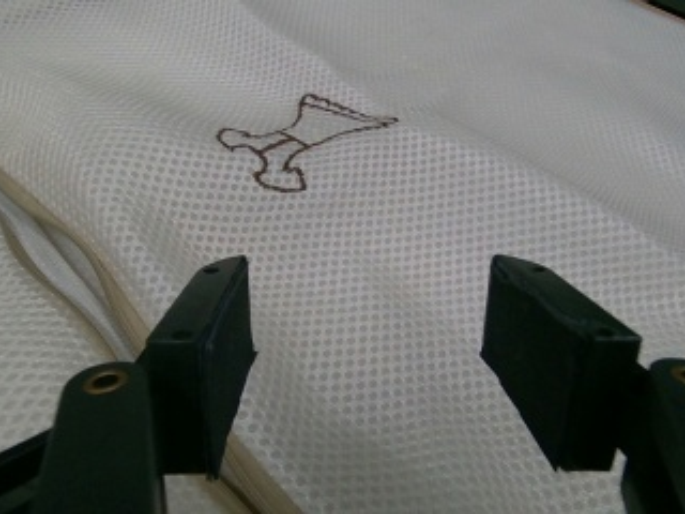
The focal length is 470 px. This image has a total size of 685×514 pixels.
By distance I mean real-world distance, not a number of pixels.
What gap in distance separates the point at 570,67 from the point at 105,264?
0.978 feet

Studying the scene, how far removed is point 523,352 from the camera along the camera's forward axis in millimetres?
86

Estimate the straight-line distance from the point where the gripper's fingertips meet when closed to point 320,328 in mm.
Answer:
61

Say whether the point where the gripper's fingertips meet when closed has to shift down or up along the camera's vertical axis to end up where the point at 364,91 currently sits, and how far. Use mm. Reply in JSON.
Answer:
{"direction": "up", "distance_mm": 98}

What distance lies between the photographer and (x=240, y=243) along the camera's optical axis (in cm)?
18.2

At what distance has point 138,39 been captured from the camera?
0.248 metres

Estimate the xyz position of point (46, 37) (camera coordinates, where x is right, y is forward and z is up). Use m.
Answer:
(-0.157, 0.240, 0.117)

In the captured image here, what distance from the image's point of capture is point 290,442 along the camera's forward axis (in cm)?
14.5

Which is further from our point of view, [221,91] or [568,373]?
[221,91]

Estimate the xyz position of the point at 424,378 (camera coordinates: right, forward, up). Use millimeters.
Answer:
(29, 165, -43)

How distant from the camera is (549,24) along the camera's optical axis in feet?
1.095

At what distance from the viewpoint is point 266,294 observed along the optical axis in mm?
172

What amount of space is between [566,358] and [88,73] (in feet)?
0.821

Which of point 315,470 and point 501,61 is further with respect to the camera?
point 501,61

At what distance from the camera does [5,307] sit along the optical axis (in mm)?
160

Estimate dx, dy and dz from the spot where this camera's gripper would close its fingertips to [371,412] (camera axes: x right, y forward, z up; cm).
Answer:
(0.4, 4.3, -4.5)

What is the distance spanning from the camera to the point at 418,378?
0.540ft

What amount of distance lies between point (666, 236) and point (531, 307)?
0.189 metres

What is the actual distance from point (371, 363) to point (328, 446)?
0.032 m

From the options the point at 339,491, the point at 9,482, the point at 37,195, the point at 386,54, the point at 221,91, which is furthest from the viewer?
the point at 386,54

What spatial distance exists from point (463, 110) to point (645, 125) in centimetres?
11.1

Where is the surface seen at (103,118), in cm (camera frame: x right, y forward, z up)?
(-10.3, 19.7, 6.0)

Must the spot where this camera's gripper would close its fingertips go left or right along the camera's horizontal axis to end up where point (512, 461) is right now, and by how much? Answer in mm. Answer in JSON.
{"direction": "right", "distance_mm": 50}

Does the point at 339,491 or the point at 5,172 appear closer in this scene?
the point at 339,491

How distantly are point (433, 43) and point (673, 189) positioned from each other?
0.161 m

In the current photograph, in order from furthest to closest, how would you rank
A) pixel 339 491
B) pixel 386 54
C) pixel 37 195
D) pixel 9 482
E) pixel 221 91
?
pixel 386 54
pixel 221 91
pixel 37 195
pixel 339 491
pixel 9 482

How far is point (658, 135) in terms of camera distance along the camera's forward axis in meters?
0.271
